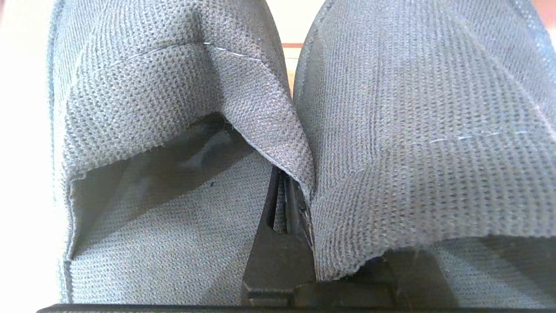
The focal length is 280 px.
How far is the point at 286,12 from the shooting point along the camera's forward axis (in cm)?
39.3
